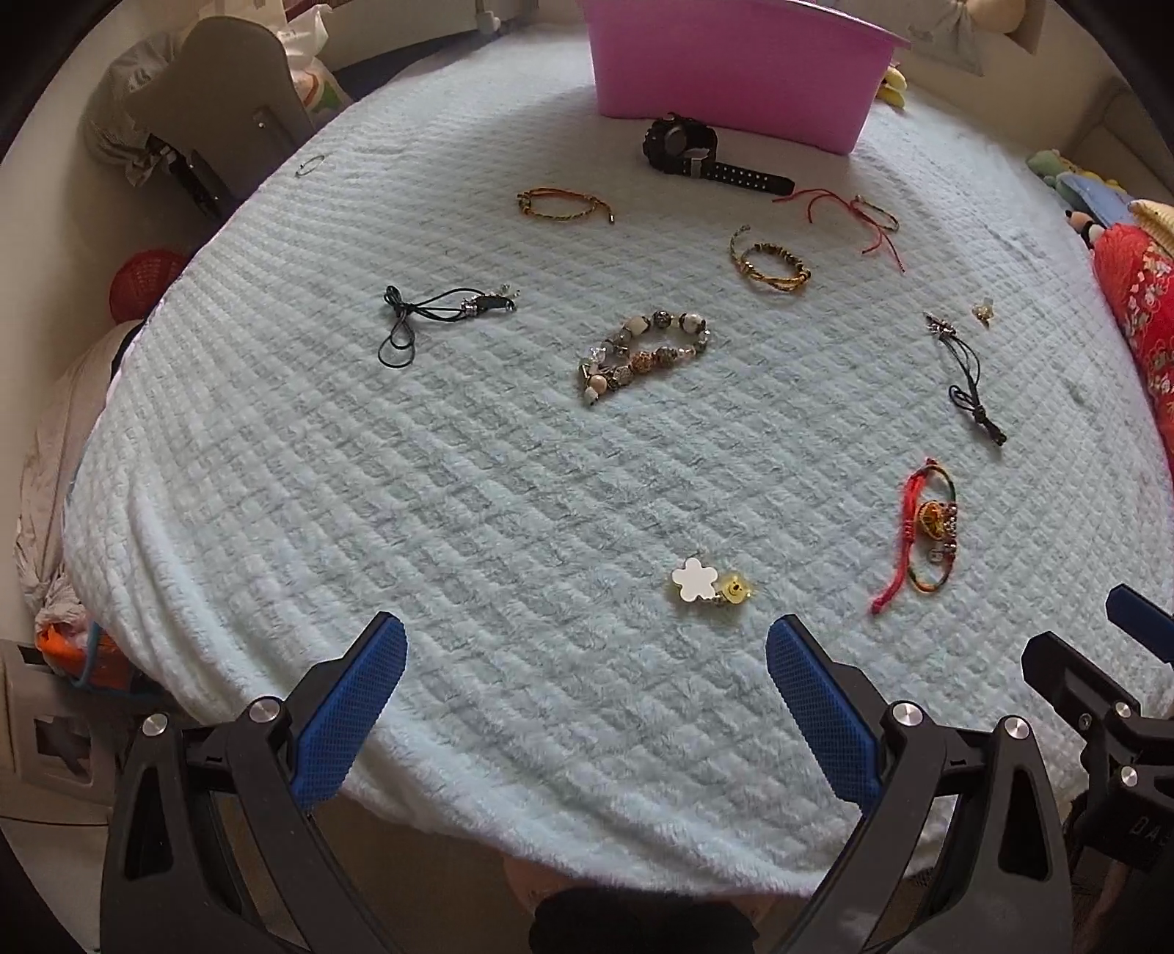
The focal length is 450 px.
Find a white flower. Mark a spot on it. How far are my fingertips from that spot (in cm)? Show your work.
Where the fingertips would meet: at (586, 608), depth ≈ 13.1 cm
White flower: at (695, 577), depth ≈ 18.5 cm
Forward = object depth − fingertip depth = 18.5 − 13.1 = 5.4 cm
Right of the fingertips ≈ 4.6 cm
Down from the fingertips ≈ 0.2 cm
Straight-line distance = √(forward² + right² + down²) = √(5.4² + 4.6² + 0.2²) = 7.1 cm
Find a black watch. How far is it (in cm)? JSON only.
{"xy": [674, 140], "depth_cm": 31.1}
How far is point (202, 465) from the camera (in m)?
0.23
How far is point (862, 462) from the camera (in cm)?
20.2
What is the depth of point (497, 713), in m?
0.17
